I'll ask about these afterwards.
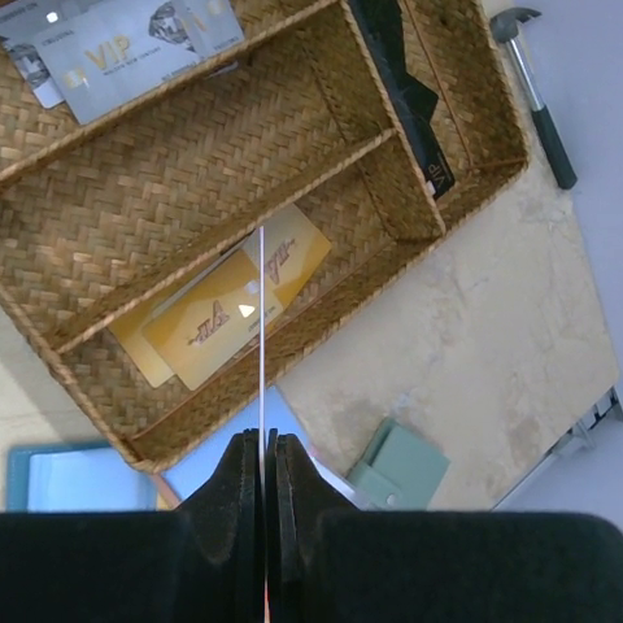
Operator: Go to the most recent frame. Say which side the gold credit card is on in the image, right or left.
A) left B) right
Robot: A
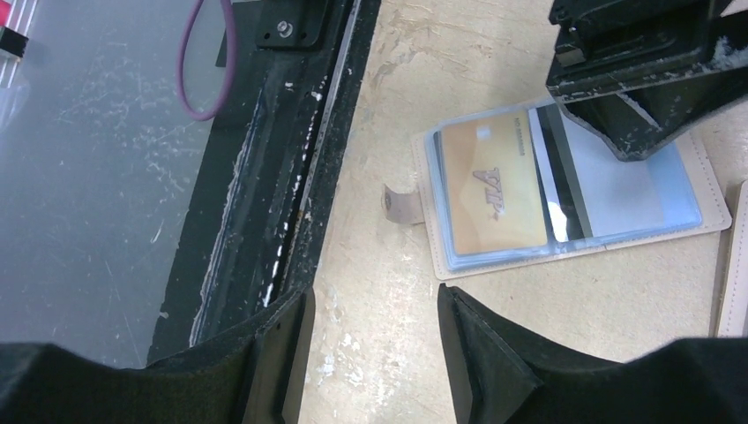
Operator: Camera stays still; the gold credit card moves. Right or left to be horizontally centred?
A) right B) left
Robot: B
